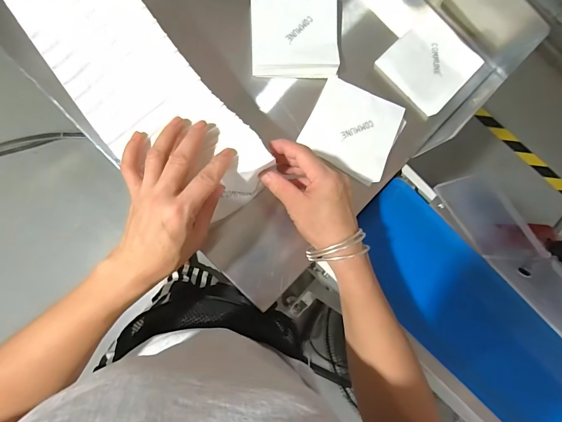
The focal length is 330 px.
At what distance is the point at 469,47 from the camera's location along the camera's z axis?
511mm

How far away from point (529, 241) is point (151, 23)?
1.592 ft

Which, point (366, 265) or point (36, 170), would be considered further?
point (36, 170)

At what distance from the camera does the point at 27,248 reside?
1.322m

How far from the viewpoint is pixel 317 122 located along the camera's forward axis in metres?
0.465

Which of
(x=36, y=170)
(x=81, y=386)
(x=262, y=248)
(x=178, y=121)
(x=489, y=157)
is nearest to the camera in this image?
(x=81, y=386)

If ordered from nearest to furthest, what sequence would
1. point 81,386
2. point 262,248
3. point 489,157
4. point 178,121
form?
point 81,386 → point 178,121 → point 262,248 → point 489,157

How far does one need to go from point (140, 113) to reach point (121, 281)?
163 millimetres

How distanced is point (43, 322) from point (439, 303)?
18.76 inches

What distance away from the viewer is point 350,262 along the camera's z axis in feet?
1.082

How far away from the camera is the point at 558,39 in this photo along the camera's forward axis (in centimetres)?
161.8

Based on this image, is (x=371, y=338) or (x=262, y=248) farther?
(x=262, y=248)

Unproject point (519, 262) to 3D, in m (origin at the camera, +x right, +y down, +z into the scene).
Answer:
(0.309, 0.066, 0.432)

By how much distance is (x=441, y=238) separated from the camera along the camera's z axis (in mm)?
482

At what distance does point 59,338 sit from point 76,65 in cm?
25.6

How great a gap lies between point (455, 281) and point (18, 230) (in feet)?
4.965

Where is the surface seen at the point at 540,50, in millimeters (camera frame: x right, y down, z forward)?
(1319, -813, 1700)

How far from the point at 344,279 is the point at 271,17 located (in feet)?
1.194

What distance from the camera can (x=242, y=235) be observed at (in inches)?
20.64

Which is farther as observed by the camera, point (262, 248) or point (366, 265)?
point (262, 248)

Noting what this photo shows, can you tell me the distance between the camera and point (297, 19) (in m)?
0.463

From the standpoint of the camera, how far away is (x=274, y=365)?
39.1 cm

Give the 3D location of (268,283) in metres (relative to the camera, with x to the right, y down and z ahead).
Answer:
(-0.017, 0.097, 0.445)
